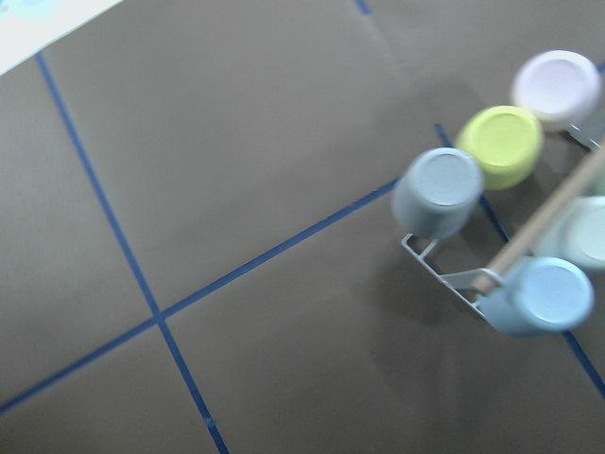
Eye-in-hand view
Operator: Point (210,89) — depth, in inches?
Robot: 22.2
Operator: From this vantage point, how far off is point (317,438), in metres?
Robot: 0.495
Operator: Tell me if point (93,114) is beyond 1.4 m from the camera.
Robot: no
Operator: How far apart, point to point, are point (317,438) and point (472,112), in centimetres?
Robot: 41.9
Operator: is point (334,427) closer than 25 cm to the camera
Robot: no
